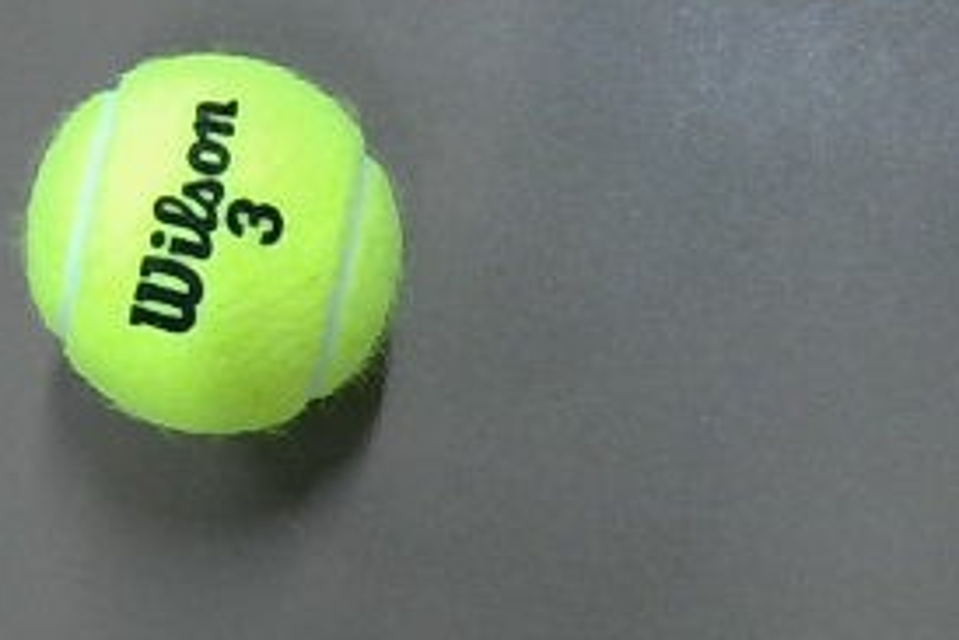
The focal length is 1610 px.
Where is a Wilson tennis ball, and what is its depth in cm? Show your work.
Pixel: (211, 208)
Edges: (110, 88), (316, 396)
Apparent size = sqrt((316 - 110)^2 + (396 - 88)^2) = 371 px
Real size ≈ 6.5 cm
Depth = focal length * real size / apparent size = 1610 * 6.5 / 371 = 28.2 cm
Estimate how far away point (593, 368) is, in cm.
32.7
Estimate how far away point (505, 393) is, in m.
0.329
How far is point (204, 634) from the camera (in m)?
0.333
